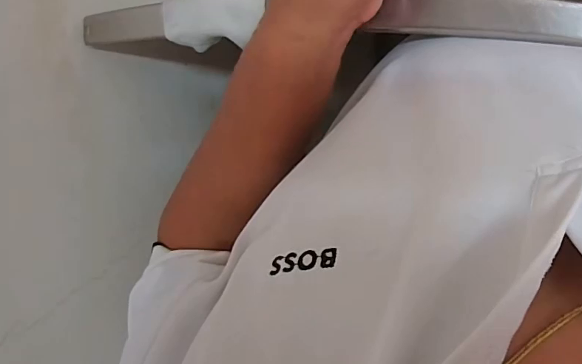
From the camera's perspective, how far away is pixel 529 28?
0.811ft

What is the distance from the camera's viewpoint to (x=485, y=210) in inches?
6.27

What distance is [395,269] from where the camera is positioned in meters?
0.158

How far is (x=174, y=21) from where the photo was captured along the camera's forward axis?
13.65 inches

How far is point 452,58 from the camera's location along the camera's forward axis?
250 millimetres

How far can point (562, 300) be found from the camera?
134 mm

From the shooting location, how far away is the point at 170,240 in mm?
325
